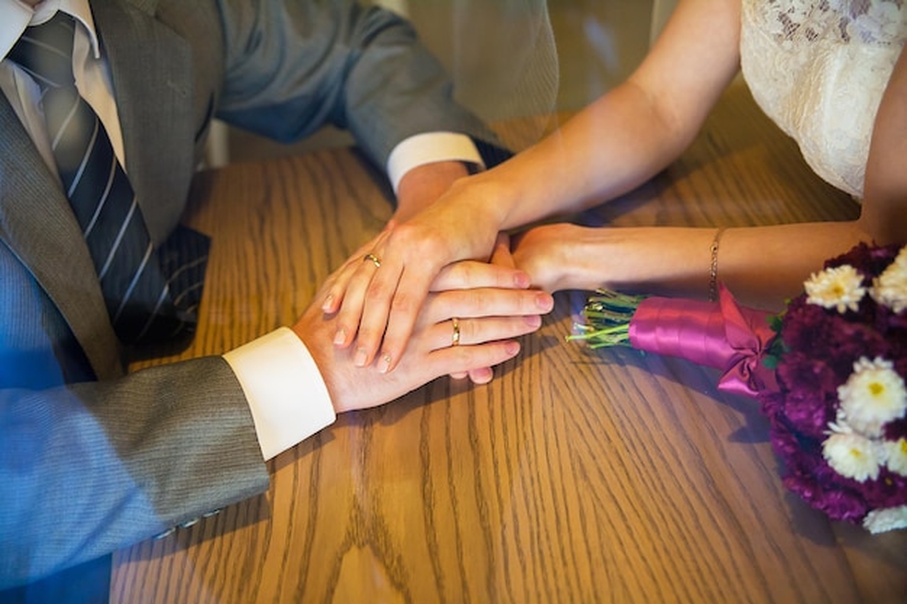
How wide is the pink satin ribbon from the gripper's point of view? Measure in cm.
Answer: 6.0 cm
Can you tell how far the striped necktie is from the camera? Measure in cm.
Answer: 117.2 cm
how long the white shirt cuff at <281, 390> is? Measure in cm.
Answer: 8.6 cm
